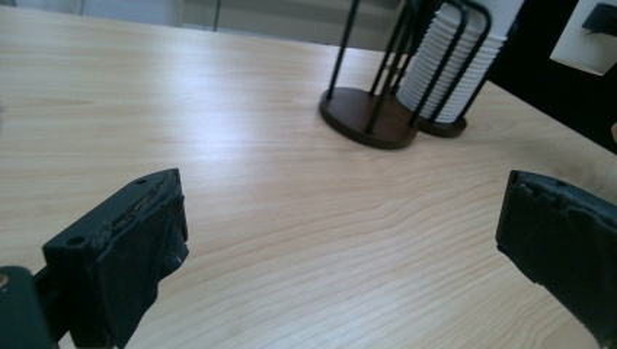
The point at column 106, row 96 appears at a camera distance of twenty-five centimetres.
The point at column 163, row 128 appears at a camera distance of twenty-four centimetres.
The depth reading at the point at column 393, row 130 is thirty-two centimetres.
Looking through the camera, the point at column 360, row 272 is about eighteen centimetres away.
